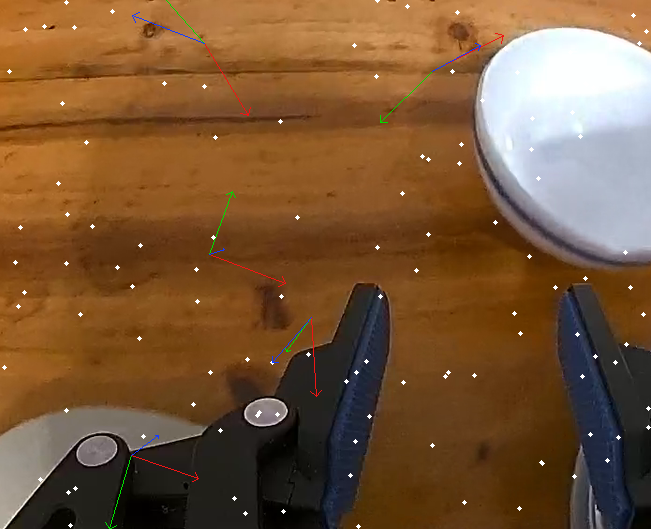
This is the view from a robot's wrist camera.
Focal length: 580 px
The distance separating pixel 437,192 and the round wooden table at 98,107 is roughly 17.0 cm.
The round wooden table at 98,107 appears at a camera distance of 26.3 cm.
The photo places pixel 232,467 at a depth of 7.6 cm.
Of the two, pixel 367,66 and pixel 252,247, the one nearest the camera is pixel 252,247.
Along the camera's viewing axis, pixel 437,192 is 25.2 cm out.
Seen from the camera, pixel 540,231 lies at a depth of 19.0 cm.
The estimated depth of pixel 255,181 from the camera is 25.0 cm.
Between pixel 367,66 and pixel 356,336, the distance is 21.1 cm.
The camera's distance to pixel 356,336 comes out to 10.5 cm.
